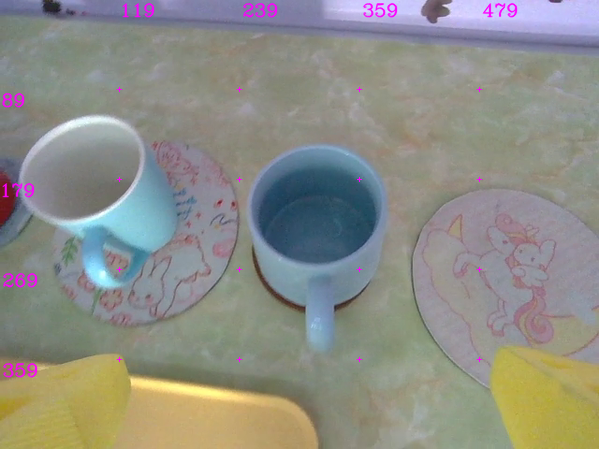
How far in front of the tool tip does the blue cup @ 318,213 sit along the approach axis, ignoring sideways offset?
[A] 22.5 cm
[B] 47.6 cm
A
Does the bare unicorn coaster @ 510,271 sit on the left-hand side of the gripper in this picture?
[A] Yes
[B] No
B
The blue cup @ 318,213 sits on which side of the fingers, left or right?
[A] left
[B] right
B
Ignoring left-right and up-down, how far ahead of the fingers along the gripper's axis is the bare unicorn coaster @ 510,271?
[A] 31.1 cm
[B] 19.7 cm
B
